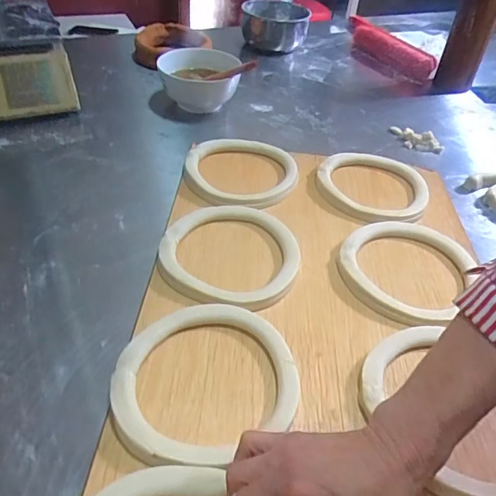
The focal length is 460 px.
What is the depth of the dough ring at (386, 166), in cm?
67.5
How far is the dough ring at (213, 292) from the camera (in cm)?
54.6
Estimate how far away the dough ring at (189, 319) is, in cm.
41.8
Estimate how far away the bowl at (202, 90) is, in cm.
83.1
